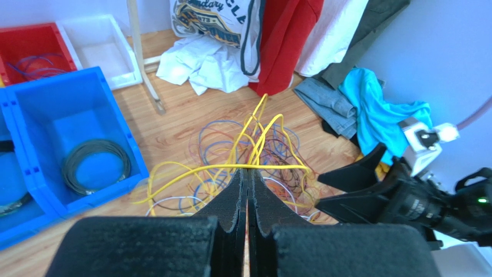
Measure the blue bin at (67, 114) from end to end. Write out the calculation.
Actual span ~ 25.0 cm
Edges: (52, 77), (102, 203)
Span in pixels = sqrt((102 - 52)**2 + (203 - 77)**2) = 136 px
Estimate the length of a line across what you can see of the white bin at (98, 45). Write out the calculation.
Actual span ~ 19.0 cm
Edges: (85, 18), (119, 88)
Span in pixels = sqrt((119 - 85)**2 + (88 - 18)**2) = 78 px
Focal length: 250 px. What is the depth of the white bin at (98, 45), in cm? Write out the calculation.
Depth = focal length * actual span / span in pixels = 250 * 19.0 / 78 = 60.9 cm
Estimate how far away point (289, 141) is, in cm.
64.9
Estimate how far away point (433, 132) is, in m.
0.311
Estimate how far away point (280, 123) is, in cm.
68.2
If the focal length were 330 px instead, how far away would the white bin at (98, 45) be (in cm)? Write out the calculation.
Depth = focal length * actual span / span in pixels = 330 * 19.0 / 78 = 80.4 cm
